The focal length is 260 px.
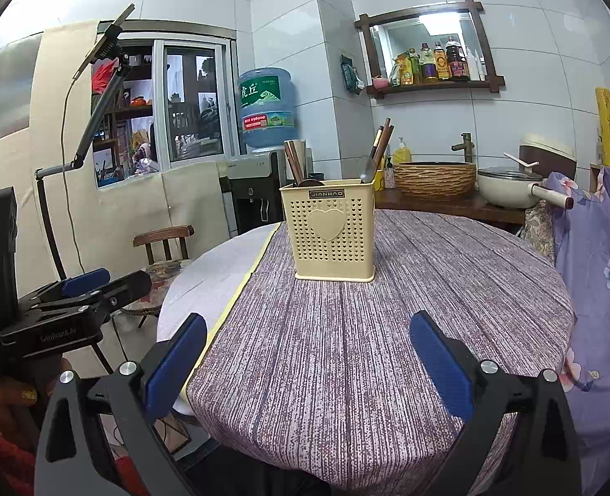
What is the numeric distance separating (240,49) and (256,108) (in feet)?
1.794

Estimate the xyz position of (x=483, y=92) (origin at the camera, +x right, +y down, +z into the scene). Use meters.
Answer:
(0.883, -0.760, 0.847)

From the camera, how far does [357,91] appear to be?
105.7 centimetres

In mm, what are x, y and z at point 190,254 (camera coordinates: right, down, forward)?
(-537, 33, 1108)

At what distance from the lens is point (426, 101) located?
3.487 ft

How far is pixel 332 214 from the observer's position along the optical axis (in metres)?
0.365

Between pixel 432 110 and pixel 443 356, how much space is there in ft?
4.545

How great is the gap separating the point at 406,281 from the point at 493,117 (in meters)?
1.140

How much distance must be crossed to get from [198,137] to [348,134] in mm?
750

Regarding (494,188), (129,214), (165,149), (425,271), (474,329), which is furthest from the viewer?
(165,149)

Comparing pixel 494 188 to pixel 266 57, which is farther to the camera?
pixel 266 57

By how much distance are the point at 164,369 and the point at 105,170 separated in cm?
123.2

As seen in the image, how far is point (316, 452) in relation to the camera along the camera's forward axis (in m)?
0.143

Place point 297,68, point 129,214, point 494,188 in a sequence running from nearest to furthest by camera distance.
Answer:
1. point 494,188
2. point 129,214
3. point 297,68

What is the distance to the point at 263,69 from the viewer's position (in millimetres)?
918

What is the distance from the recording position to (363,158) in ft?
4.089

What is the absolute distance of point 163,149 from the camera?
0.947 metres

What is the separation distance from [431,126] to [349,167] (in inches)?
20.30

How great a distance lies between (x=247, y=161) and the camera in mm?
1052

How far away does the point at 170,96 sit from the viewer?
0.947 m

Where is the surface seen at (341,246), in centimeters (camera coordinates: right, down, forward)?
(5.6, -0.2, 38.3)

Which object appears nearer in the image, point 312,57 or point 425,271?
point 425,271

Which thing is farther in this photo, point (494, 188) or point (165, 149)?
point (165, 149)
